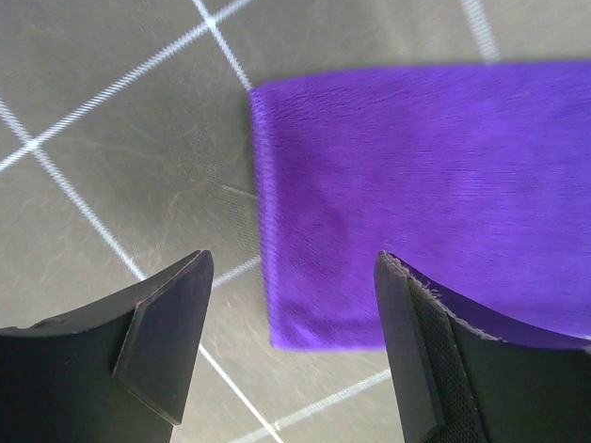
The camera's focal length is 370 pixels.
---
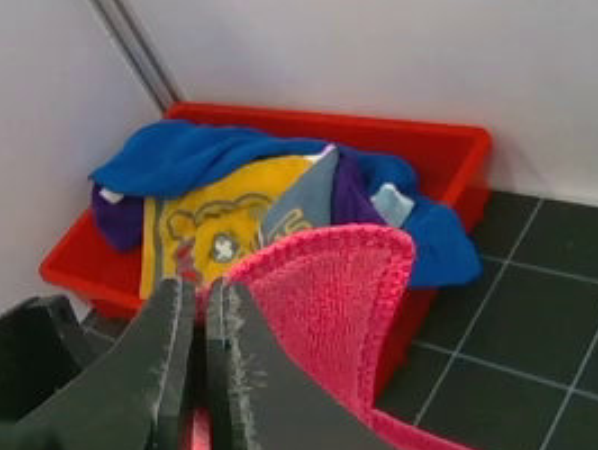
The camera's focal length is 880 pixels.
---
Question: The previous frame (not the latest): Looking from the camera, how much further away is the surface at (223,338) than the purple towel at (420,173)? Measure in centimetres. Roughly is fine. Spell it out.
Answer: Four centimetres

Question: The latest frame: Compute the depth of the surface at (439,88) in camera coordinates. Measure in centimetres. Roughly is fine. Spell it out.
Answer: Eighty-six centimetres

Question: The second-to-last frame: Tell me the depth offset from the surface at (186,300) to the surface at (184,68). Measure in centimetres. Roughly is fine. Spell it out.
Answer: Five centimetres

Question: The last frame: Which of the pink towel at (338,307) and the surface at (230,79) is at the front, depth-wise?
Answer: The pink towel at (338,307)

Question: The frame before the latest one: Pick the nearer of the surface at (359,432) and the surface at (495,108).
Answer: The surface at (495,108)

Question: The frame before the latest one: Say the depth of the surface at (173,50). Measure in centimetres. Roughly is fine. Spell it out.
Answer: Seventeen centimetres

